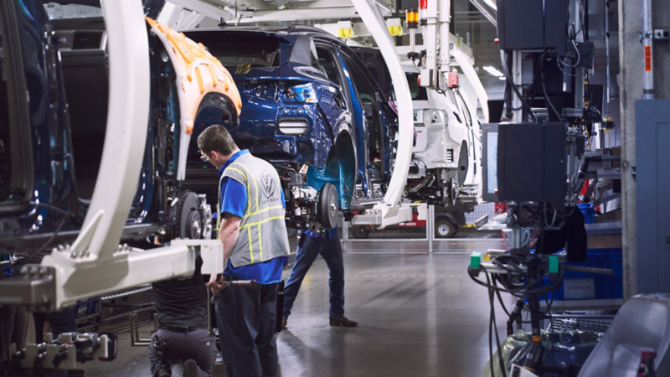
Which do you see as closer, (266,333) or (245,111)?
(266,333)

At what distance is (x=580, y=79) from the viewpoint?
4.27 meters

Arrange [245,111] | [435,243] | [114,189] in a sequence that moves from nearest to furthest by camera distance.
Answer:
[114,189], [245,111], [435,243]

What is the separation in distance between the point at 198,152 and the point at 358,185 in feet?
5.82

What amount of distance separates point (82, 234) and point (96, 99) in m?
0.88

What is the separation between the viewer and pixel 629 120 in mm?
4121

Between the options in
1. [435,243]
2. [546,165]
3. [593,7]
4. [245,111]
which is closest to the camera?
[546,165]

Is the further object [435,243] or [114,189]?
[435,243]

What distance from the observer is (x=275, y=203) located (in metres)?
4.22

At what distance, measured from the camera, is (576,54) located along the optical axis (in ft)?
13.5

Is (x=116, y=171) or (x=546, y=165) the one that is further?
(x=546, y=165)

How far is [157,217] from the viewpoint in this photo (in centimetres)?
295

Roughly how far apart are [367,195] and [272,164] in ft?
5.41

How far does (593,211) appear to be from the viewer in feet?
22.5

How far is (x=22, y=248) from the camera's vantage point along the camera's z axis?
2.19 metres

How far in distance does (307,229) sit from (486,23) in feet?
54.8

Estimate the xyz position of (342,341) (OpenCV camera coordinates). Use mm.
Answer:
(67, 1448, 6363)

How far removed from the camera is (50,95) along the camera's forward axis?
2.34 meters

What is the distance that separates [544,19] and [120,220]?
2731 mm

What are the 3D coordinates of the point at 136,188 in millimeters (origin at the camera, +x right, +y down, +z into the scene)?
(-699, -1, 2359)

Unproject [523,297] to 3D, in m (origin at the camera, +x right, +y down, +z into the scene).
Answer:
(1.02, 0.59, 3.63)

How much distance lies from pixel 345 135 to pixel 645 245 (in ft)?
8.94

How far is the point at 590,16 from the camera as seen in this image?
23.7 ft
